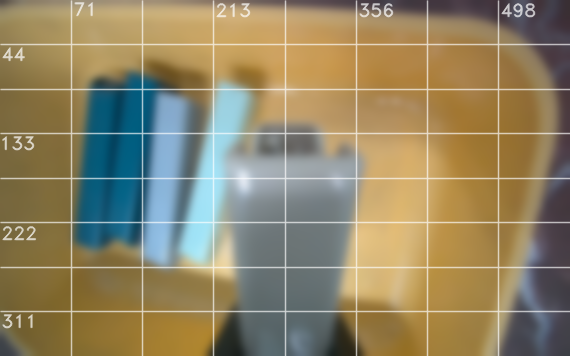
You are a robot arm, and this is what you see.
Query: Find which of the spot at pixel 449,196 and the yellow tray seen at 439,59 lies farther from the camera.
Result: The spot at pixel 449,196
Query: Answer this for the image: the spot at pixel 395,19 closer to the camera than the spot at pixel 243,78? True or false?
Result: True
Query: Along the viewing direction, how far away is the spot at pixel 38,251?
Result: 0.179 metres
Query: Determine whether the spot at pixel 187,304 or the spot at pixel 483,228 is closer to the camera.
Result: The spot at pixel 483,228
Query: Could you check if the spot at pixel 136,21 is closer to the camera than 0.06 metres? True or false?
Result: False
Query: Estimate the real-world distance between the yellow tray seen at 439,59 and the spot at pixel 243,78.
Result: 0.134 metres
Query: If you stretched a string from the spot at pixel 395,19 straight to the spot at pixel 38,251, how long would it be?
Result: 0.312 metres
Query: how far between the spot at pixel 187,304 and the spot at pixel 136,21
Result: 0.230 metres
